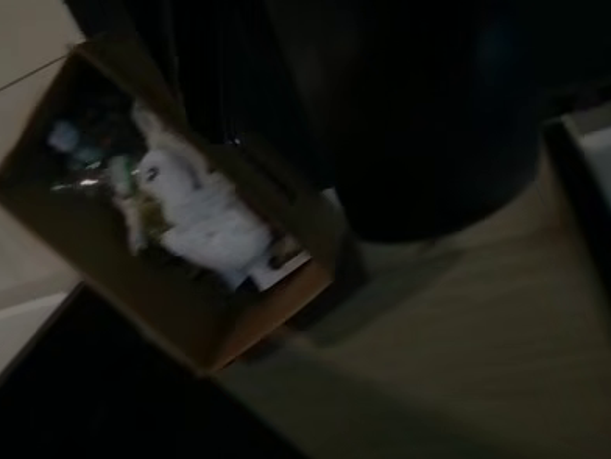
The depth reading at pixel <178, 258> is 0.931 m.
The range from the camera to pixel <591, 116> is 0.776 m.
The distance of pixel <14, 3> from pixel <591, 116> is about 0.843 m.
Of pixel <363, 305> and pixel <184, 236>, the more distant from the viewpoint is pixel <363, 305>.
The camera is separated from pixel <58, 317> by 0.905 m.
